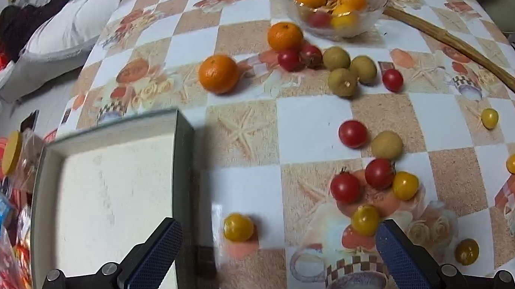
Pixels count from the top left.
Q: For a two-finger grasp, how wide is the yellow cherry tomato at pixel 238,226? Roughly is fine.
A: Width-wise, the yellow cherry tomato at pixel 238,226 comes in at 22 mm.
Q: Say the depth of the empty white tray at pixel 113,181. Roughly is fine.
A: The empty white tray at pixel 113,181 is at a depth of 183 mm.
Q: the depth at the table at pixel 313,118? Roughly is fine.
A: The table at pixel 313,118 appears at a camera distance of 198 mm.
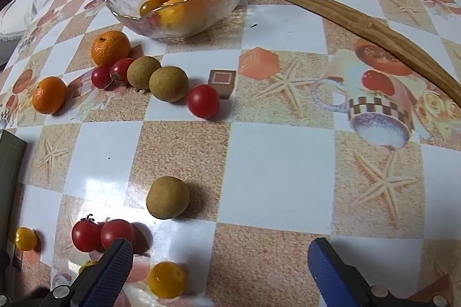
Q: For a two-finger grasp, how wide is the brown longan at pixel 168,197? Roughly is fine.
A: Width-wise, the brown longan at pixel 168,197 comes in at 24 mm.
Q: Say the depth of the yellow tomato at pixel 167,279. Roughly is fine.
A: The yellow tomato at pixel 167,279 is at a depth of 121 mm.
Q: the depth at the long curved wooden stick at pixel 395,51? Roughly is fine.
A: The long curved wooden stick at pixel 395,51 appears at a camera distance of 134 mm.
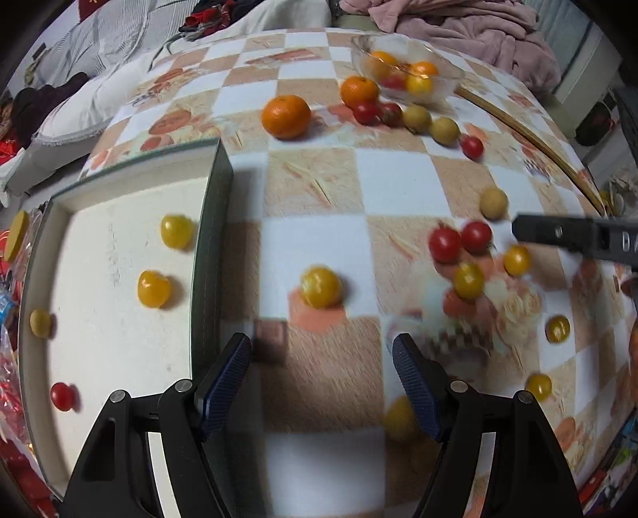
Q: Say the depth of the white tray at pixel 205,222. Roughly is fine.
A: The white tray at pixel 205,222 is at a depth of 116 mm.
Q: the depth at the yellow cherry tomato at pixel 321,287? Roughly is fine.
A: The yellow cherry tomato at pixel 321,287 appears at a camera distance of 120 mm.
